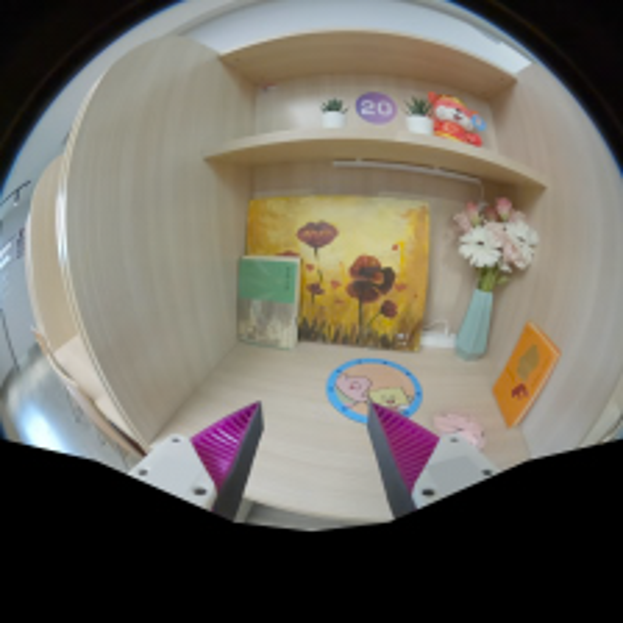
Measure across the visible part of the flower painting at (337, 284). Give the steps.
True span ≈ 39.3 cm
Edges: (337, 196), (337, 343)
Span in pixels = 343 - 196 = 147 px
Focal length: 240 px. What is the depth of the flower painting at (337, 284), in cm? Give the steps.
Distance from the camera = focal length × true span / span in pixels = 240 × 39.3 / 147 = 64.2 cm
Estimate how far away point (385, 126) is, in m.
0.492
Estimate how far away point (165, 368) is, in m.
0.403
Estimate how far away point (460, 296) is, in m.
0.633
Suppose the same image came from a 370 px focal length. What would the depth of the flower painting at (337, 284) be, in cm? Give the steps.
Distance from the camera = focal length × true span / span in pixels = 370 × 39.3 / 147 = 98.9 cm
